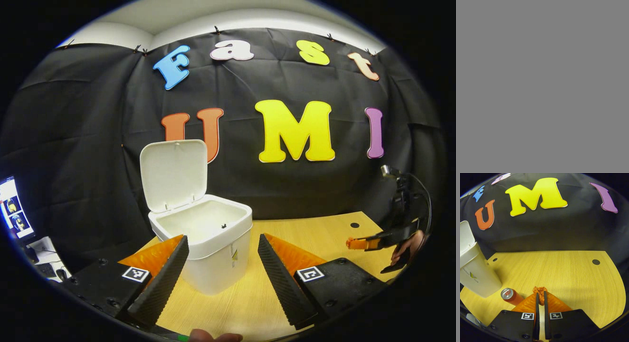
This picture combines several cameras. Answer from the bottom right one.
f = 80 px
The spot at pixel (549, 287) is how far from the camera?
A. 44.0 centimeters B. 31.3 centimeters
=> B. 31.3 centimeters
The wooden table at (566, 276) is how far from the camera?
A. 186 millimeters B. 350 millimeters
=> B. 350 millimeters
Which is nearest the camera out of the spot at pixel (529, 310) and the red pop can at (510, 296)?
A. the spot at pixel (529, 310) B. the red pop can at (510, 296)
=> A. the spot at pixel (529, 310)
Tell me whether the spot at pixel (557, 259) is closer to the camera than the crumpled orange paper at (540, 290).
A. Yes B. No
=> B. No
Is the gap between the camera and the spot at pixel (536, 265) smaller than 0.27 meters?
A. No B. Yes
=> A. No
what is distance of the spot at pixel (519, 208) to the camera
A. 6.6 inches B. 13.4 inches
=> B. 13.4 inches
